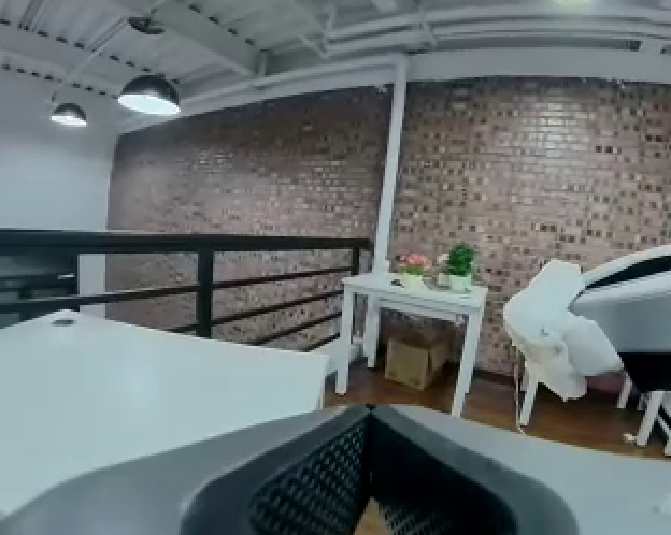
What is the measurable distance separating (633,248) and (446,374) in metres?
1.70

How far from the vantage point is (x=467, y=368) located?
168.0 cm

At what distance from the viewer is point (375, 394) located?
2144 millimetres

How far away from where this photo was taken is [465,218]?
7.771 ft

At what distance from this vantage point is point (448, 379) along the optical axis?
233.3 cm

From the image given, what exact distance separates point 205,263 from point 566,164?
243.1 centimetres

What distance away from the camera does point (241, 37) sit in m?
3.07

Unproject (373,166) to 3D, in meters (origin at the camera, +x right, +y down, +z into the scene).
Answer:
(0.321, -0.891, 2.760)

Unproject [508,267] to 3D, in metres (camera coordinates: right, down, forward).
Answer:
(1.289, 0.008, 2.224)

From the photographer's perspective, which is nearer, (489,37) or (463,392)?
(463,392)

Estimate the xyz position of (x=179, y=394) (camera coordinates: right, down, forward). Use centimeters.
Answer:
(-29.0, 23.3, 56.4)

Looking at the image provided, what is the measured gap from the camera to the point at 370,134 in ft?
9.02

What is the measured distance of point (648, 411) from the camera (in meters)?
1.33

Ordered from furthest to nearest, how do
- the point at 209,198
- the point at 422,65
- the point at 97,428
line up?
1. the point at 209,198
2. the point at 422,65
3. the point at 97,428

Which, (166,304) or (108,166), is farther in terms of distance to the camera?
(108,166)

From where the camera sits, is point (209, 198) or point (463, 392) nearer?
point (463, 392)

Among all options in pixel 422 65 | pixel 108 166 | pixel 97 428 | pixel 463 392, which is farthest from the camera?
pixel 108 166

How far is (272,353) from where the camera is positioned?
805mm

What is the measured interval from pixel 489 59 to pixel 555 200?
128.1cm

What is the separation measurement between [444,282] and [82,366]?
183.0 centimetres

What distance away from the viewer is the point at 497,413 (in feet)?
6.14

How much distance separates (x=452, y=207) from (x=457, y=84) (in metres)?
1.04

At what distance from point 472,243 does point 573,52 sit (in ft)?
5.68
